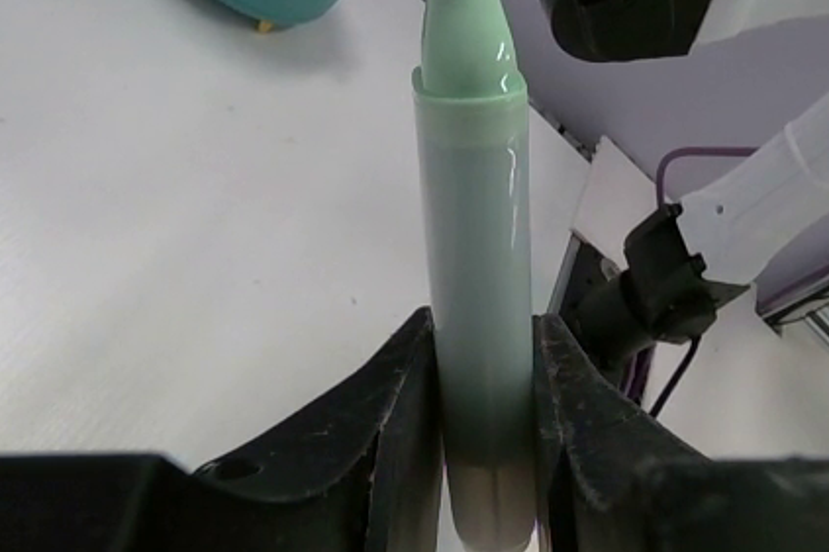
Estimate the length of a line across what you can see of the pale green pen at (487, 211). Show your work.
True size ≈ 1.4 cm
Edges: (425, 216), (527, 209)
Apparent size = √((527 − 425)² + (216 − 209)²) = 102 px
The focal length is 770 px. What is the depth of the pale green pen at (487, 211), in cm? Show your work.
Depth = focal length × true size / apparent size = 770 × 1.4 / 102 = 10.6 cm
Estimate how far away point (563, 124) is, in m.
0.877
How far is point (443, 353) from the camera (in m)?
0.117
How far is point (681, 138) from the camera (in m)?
0.858
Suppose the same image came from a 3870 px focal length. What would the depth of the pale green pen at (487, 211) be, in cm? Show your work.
Depth = focal length × true size / apparent size = 3870 × 1.4 / 102 = 53.1 cm
